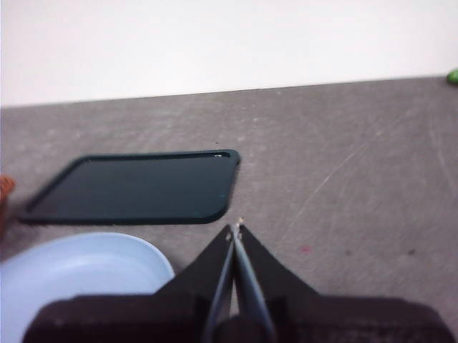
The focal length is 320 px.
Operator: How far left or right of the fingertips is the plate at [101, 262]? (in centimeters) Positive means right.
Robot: -13.2
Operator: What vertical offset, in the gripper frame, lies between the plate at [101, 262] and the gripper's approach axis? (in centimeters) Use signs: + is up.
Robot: -12.8
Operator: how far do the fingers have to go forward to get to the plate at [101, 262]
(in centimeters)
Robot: 16.0
